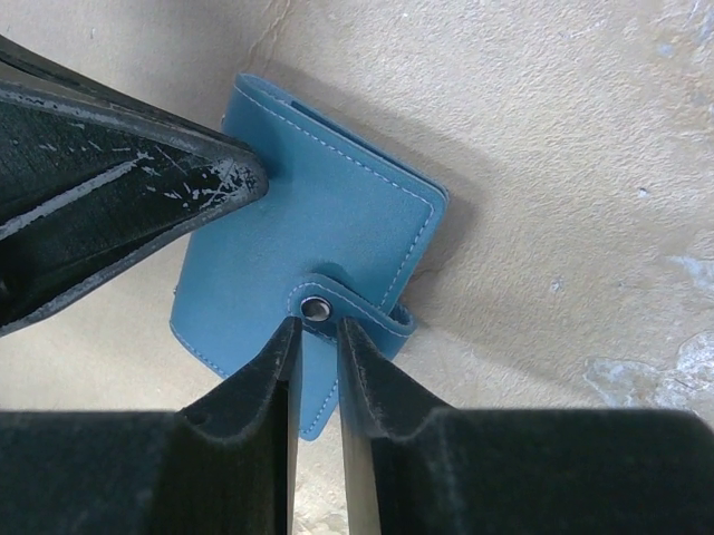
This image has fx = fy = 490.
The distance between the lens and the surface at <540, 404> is 15.2 cm.
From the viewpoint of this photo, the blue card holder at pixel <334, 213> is 14.1 cm away.
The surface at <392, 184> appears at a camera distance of 13.1 cm.
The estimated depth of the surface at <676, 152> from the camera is 11.7 cm.
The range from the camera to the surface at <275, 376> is 9.3 cm.
